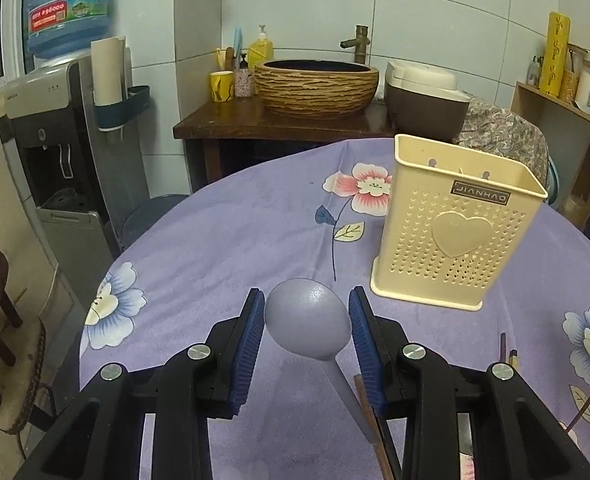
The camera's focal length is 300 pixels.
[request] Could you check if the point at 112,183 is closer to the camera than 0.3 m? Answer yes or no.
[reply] no
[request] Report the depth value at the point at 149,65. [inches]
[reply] ~27.4 in
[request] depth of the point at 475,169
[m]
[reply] ~0.253 m
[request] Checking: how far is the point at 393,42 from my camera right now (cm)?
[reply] ~92.3 cm
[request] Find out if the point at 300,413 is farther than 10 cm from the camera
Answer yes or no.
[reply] yes
